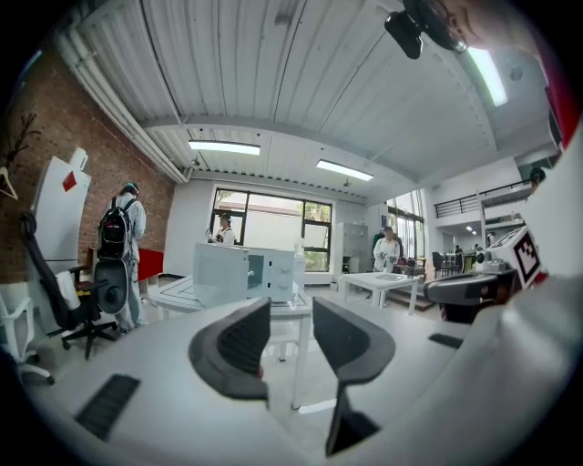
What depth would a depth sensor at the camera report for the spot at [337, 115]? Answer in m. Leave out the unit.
1.49
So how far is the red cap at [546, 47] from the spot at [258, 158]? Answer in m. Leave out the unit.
can't see any red cap
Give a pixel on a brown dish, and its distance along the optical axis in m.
no brown dish in this image
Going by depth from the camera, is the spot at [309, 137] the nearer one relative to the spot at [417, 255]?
yes
